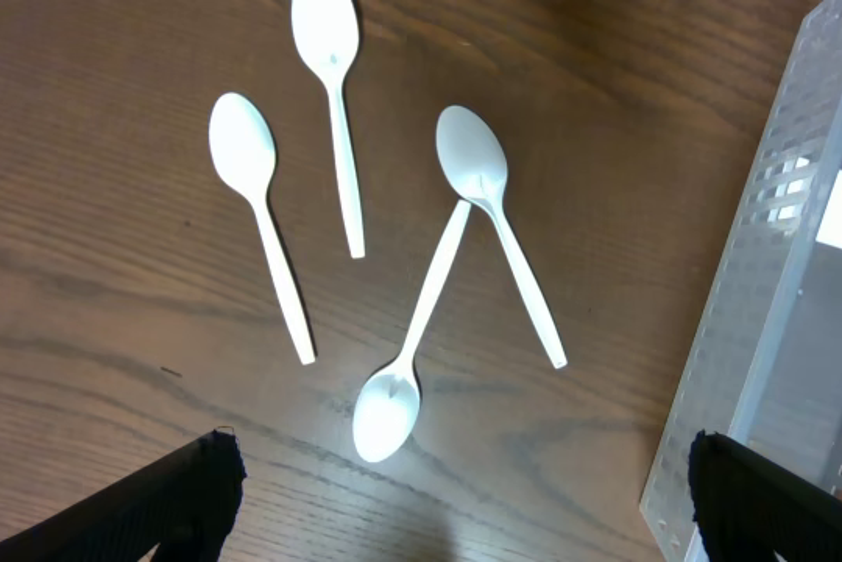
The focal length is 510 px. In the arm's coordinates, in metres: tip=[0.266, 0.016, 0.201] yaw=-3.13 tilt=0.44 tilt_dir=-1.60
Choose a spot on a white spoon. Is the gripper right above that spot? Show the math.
White spoon: at (244, 153)
Spot straight below the gripper: (451, 333)
Gap right in the picture ≈ -0.124 m
Gap up in the picture ≈ 0.105 m
Picture right, in the arm's axes = (cos(yaw), sin(yaw)) = (cos(-3.13), sin(-3.13)) = (-1.000, -0.012)
Picture up, in the arm's axes = (-sin(yaw), cos(yaw)) = (0.012, -1.000)
Move = gap right · picture right + gap up · picture up = -0.124 · (-1.000, -0.012) + 0.105 · (0.012, -1.000) = (0.125, -0.104) m
New position = tip + move = (0.266, 0.016) + (0.125, -0.104) = (0.391, -0.088) m
Length of the move = √(0.125² + (-0.104)²) = 0.163 m
Lined up (within 0.02 m)? 0.163 ≥ 0.02, so no
